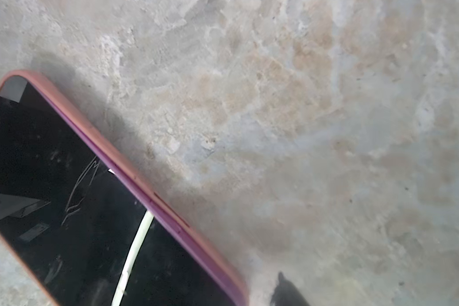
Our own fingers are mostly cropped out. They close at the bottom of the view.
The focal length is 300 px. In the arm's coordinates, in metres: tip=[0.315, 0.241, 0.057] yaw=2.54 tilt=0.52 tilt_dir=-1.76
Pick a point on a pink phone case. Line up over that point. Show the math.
Pink phone case: pixel (218, 268)
Where the gripper would land: (202, 263)
Error right in the image ≈ 0.006 m
Error up in the image ≈ -0.003 m
Image right, in the arm's axes = (cos(yaw), sin(yaw)) = (cos(2.54), sin(2.54)) = (-0.824, 0.566)
Image up, in the arm's axes = (-sin(yaw), cos(yaw)) = (-0.566, -0.824)
Move = error right × image right + error up × image up = 0.006 × (-0.824, 0.566) + (-0.003) × (-0.566, -0.824) = (-0.003, 0.006) m
Goal = tip + move = (0.315, 0.241) + (-0.003, 0.006) = (0.312, 0.247) m
Distance to move = √((-0.003)² + 0.006²) = 0.007 m
Lined up before moving (within 0.02 m)? 0.007 < 0.02, so yes
